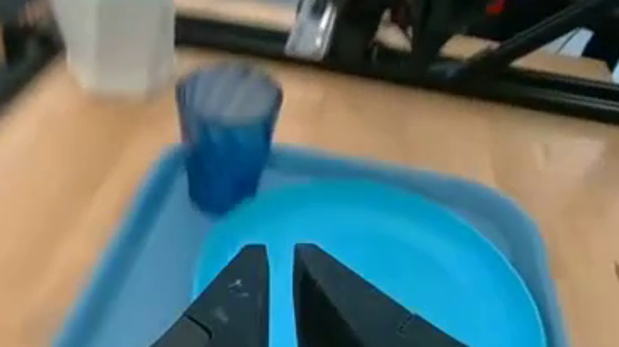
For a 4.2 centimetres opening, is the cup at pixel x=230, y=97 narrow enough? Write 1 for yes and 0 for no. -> 0
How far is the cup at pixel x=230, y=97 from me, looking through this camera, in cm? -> approximately 45.8 centimetres
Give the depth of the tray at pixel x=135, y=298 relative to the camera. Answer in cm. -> approximately 42.3 centimetres
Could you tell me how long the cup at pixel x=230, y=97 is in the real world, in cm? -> approximately 11.7 centimetres
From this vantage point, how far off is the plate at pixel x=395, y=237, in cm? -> approximately 47.2 centimetres
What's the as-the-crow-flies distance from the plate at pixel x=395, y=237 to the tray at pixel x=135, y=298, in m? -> approximately 0.224 metres
